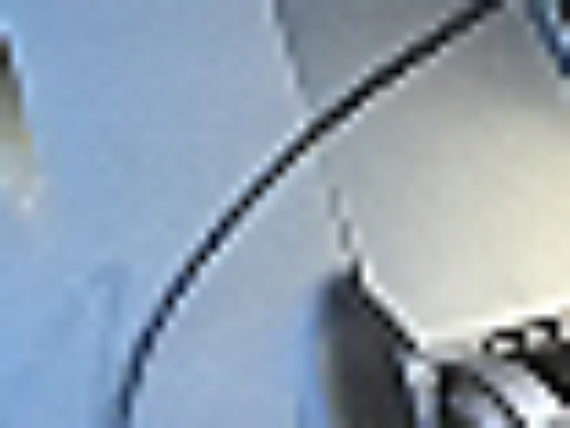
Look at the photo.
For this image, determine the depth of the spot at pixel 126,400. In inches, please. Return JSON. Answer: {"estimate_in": 15.8}
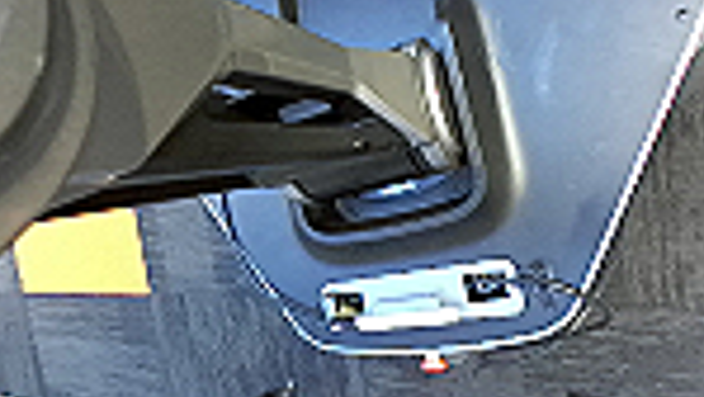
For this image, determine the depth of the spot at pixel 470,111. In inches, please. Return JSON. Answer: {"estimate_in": 15.5}
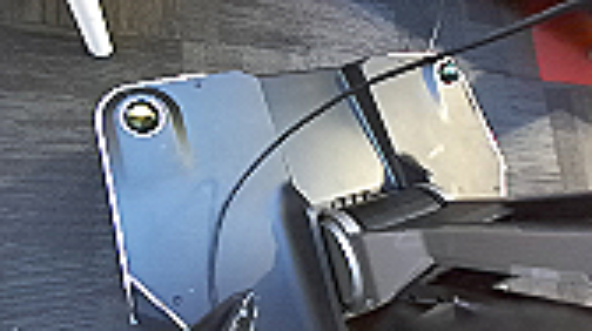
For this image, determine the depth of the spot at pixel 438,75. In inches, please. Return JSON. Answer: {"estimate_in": 23.2}
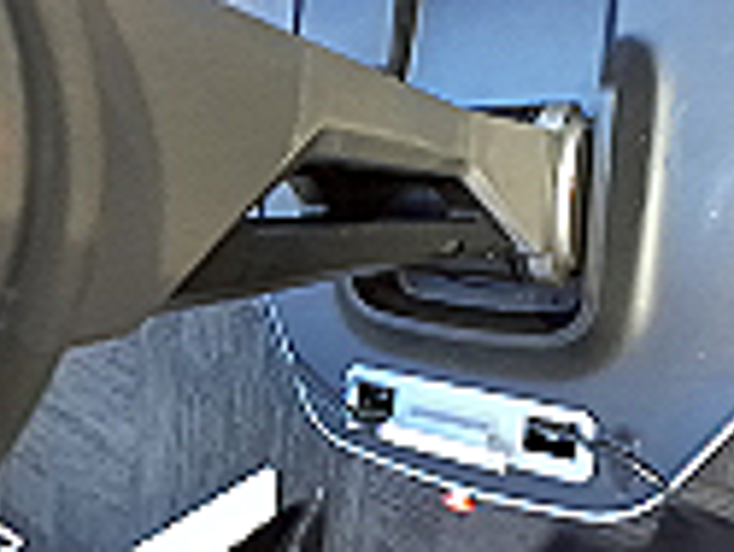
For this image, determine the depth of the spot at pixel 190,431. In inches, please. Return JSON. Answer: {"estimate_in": 43.7}
